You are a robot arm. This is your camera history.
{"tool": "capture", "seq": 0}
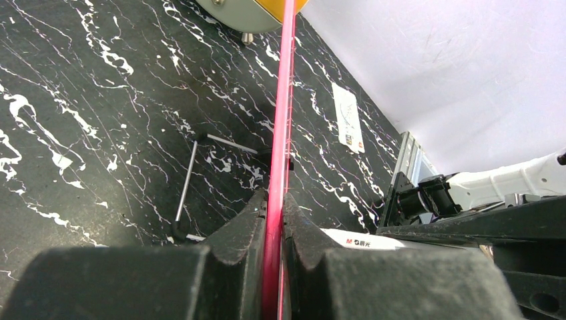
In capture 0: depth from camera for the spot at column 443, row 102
Approximately 77.3 cm.
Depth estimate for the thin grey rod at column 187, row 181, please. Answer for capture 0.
Approximately 38.1 cm.
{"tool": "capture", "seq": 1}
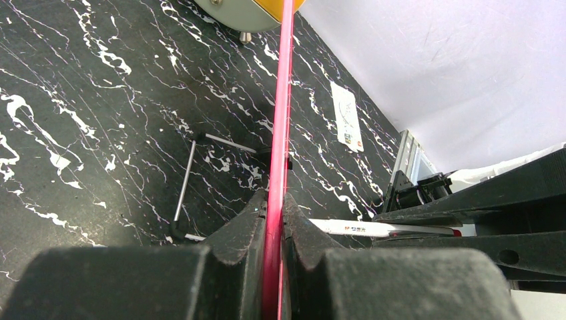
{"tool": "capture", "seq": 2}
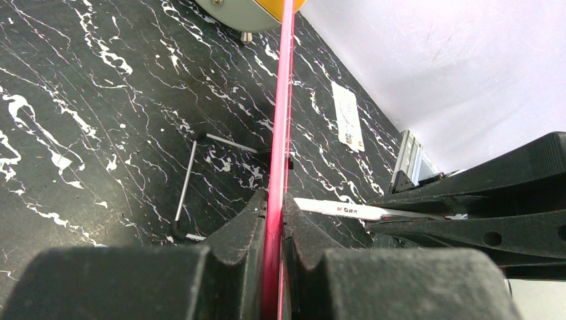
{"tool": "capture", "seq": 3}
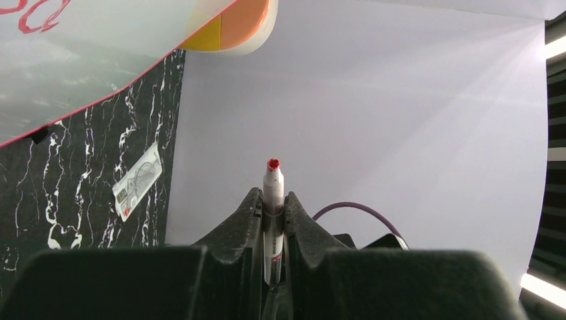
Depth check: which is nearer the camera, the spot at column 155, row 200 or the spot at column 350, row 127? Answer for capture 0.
The spot at column 155, row 200.
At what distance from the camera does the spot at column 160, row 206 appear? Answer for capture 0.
Approximately 34.8 cm.
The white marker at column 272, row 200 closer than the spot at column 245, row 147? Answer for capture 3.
Yes.
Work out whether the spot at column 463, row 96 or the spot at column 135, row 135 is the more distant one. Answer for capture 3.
The spot at column 463, row 96.
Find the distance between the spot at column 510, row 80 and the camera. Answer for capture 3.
Approximately 75.0 cm.
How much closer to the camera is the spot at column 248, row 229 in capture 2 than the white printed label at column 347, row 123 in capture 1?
59.7 cm.
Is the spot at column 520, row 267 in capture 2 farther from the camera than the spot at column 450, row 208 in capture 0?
No.
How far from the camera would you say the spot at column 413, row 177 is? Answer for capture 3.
Approximately 75.8 cm.
